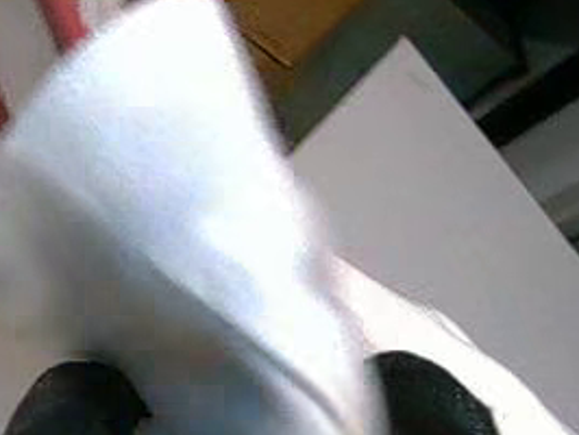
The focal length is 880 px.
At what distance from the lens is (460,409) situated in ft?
0.239

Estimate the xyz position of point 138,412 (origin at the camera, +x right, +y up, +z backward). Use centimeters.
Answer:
(-1.4, -1.8, -7.9)

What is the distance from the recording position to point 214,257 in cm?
6.9

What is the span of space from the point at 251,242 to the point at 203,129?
0.010 m

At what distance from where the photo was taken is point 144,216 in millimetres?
72

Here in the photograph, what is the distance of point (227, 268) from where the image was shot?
6.8 cm

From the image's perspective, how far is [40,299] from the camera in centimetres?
8.8

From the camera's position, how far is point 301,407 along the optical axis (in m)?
0.067

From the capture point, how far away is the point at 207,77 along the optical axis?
2.85 inches

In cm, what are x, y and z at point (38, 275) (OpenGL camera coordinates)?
(-2.5, -0.6, -8.6)

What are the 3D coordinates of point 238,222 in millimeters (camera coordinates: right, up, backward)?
(-4, 0, -69)

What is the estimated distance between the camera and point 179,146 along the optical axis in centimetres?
7.1

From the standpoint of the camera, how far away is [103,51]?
0.237ft
